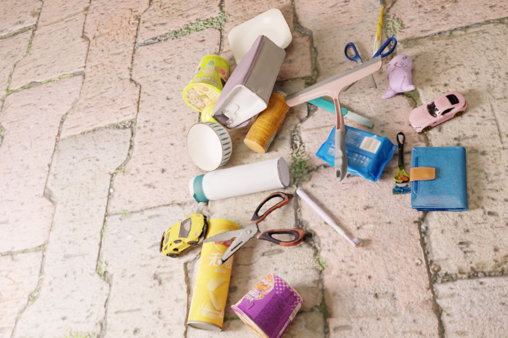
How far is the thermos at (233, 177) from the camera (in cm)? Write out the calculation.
Opposite edges: (189, 191), (289, 170)
True size across the view ≈ 22.6 cm
Apparent size = √((289 - 189)² + (191 - 170)²) = 102 px
Focal length ≈ 560 px
Distance from the camera = focal length · true size / apparent size = 560 · 22.6 / 102 = 124.1 cm
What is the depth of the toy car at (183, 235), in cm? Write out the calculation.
Opposite edges: (159, 250), (207, 222)
True size across the view ≈ 11.7 cm
Apparent size = √((207 - 159)² + (250 - 222)²) = 56 px
Distance from the camera = focal length · true size / apparent size = 560 · 11.7 / 56 = 117.0 cm
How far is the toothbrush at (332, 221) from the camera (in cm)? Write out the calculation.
Opposite edges: (295, 190), (361, 245)
True size across the view ≈ 17.4 cm
Apparent size = √((361 - 295)² + (245 - 190)²) = 86 px
Distance from the camera = focal length · true size / apparent size = 560 · 17.4 / 86 = 113.3 cm
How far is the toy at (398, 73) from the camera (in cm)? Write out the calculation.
Opposite edges: (398, 54), (398, 93)
True size across the view ≈ 8.6 cm
Apparent size = 93 - 54 = 39 px
Distance from the camera = focal length · true size / apparent size = 560 · 8.6 / 39 = 123.5 cm
